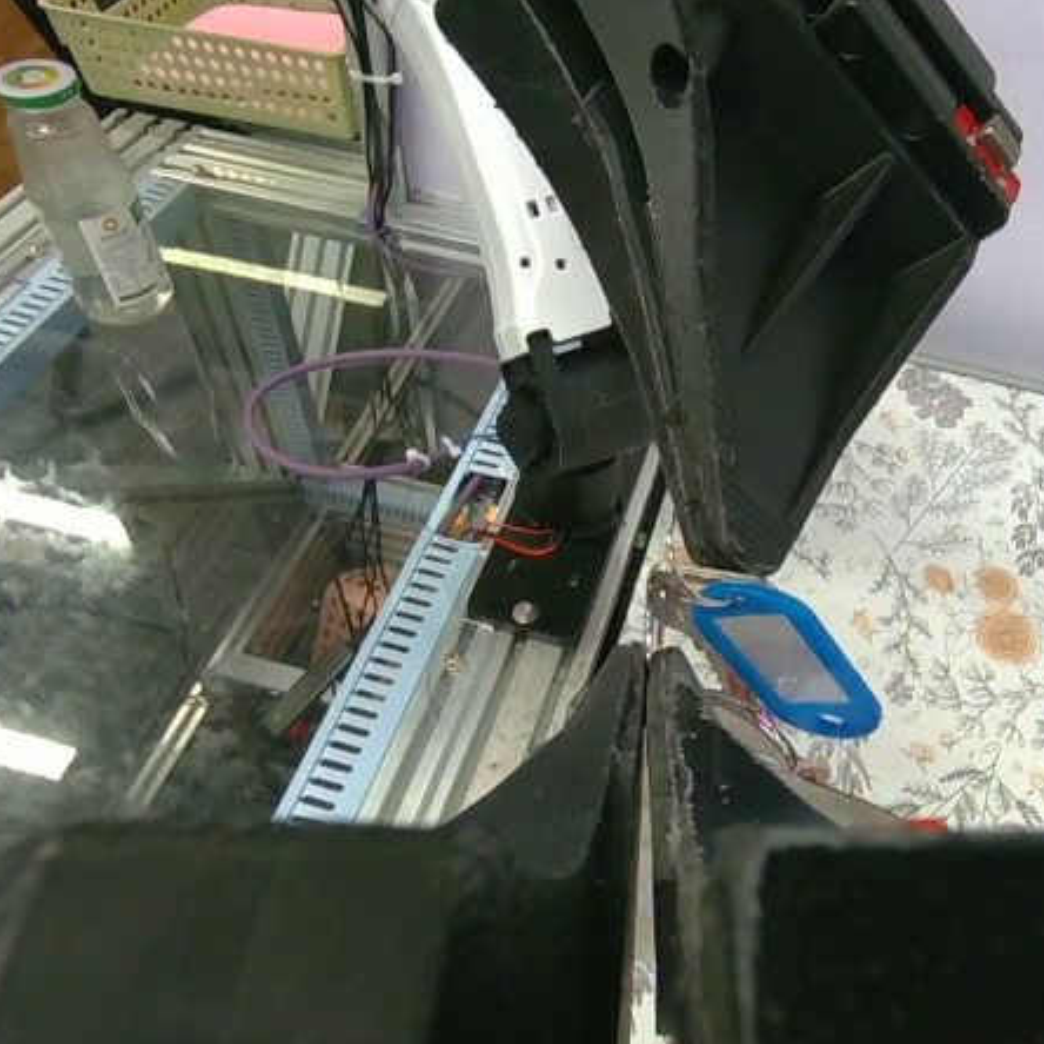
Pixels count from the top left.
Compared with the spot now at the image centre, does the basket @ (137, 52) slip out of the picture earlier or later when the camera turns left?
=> later
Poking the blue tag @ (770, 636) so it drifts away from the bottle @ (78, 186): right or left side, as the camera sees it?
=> left
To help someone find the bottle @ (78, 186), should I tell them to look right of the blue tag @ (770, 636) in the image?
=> no
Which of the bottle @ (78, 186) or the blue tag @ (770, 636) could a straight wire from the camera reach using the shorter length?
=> the blue tag
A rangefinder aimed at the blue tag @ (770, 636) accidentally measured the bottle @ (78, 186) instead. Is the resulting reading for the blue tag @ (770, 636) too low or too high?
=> too high
